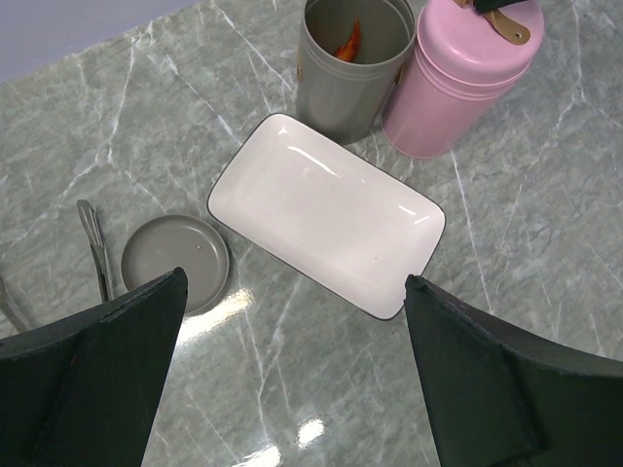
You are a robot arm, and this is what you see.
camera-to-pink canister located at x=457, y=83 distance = 34.5 cm
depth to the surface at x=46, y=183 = 44.6 cm
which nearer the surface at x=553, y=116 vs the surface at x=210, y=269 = the surface at x=210, y=269
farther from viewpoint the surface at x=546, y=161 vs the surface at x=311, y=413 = the surface at x=546, y=161
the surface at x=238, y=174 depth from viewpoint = 44.2 cm
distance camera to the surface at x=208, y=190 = 46.0 cm
